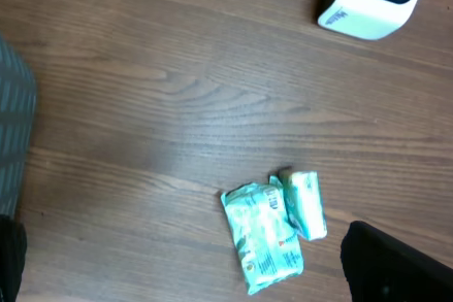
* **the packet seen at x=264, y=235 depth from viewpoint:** 39 cm
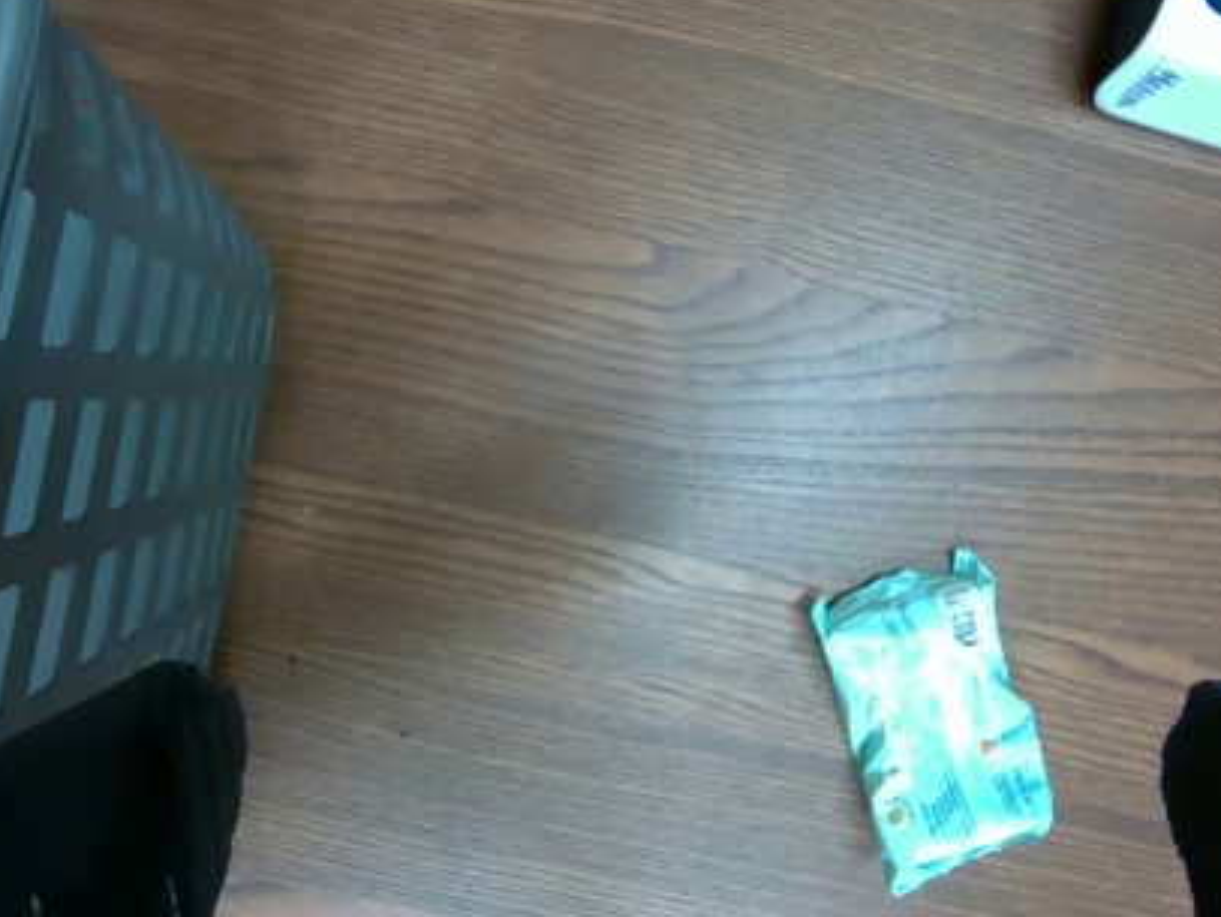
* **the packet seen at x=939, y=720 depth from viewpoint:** 39 cm
